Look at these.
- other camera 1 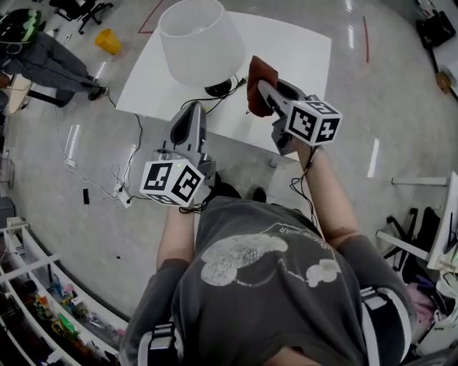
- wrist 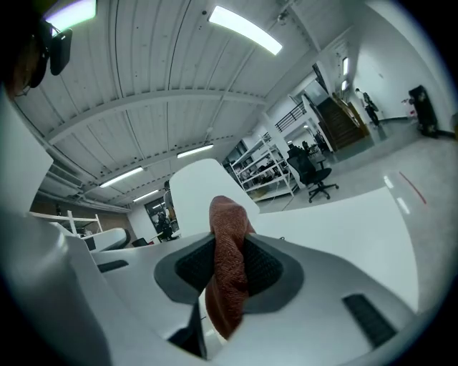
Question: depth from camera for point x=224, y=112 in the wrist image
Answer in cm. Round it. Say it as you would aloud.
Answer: two hundred seventy-one centimetres

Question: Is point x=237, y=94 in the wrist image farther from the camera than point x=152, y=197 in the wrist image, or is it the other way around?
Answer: point x=152, y=197 in the wrist image

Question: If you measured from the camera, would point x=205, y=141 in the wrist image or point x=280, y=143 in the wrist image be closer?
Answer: point x=280, y=143 in the wrist image

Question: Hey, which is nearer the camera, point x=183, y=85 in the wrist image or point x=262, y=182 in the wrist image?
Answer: point x=183, y=85 in the wrist image

